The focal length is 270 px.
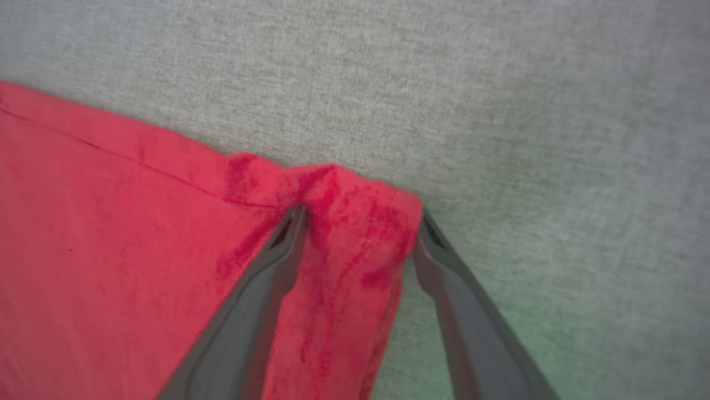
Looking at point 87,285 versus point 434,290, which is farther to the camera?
point 87,285

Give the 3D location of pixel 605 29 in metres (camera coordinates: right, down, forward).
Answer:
(0.075, -0.050, 0.076)

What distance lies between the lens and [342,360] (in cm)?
9.7

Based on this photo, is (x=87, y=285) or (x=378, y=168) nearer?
(x=378, y=168)

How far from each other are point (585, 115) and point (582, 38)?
0.023 meters

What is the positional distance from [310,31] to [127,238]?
10.8cm

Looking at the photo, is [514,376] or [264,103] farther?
[264,103]

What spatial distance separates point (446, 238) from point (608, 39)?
76 mm

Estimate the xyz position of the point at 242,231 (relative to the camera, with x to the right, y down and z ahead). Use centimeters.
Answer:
(-4.1, 1.3, 9.9)

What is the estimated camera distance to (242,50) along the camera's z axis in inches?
3.69

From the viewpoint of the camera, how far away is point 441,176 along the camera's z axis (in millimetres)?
86

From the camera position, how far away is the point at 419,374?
0.093 m

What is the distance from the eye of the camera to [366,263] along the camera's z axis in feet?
0.301

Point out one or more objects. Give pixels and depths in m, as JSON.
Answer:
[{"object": "red hem", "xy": [355, 233], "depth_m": 0.092}]

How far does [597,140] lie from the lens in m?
0.078

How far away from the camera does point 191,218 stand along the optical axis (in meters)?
0.102

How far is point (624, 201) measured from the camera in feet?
0.256

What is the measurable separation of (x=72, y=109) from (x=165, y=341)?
0.344 ft
